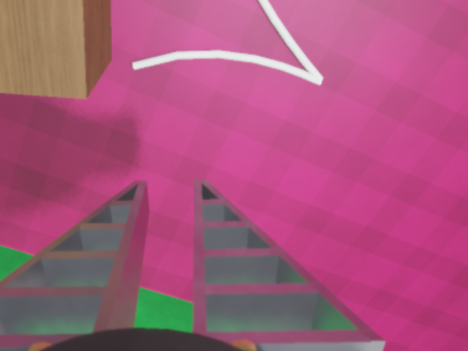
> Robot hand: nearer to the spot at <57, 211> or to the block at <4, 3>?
The block at <4, 3>.
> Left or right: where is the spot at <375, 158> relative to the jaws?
Right.
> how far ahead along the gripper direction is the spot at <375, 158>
0.079 m.
